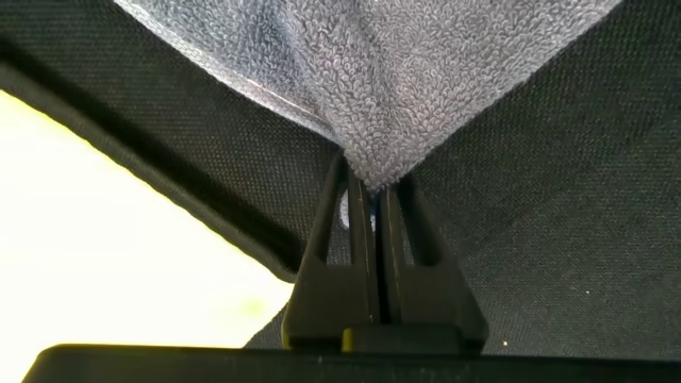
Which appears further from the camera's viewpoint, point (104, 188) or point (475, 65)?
point (104, 188)

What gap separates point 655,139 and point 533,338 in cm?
10.0

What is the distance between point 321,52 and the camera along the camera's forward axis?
11.1 centimetres

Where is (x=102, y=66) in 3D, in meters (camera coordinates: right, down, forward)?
(-0.079, -0.042, 0.117)

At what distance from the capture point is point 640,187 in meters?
0.125

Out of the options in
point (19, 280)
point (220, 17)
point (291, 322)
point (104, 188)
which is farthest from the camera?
point (19, 280)

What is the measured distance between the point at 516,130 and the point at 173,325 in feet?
0.563

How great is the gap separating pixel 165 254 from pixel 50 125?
6.4 cm

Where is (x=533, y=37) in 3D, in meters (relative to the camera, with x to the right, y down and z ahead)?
(0.063, -0.048, 0.108)

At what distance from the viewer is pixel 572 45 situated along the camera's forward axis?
106 millimetres

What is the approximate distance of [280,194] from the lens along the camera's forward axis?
134 millimetres

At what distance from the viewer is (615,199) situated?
127mm

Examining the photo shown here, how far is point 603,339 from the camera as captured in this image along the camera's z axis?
6.26 inches

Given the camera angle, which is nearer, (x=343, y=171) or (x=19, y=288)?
(x=343, y=171)

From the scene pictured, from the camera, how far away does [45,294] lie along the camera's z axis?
0.529 ft

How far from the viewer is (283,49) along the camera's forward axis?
0.114m

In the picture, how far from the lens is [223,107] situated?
12.1cm

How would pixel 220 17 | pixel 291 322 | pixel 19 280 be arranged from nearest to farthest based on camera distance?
pixel 291 322 < pixel 220 17 < pixel 19 280

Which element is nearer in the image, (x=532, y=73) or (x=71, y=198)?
(x=532, y=73)

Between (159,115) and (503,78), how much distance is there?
12.1 centimetres

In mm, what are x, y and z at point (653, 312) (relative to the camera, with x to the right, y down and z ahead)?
(140, 54, 149)

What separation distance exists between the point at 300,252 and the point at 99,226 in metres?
0.085

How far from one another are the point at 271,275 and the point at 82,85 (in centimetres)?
10.1
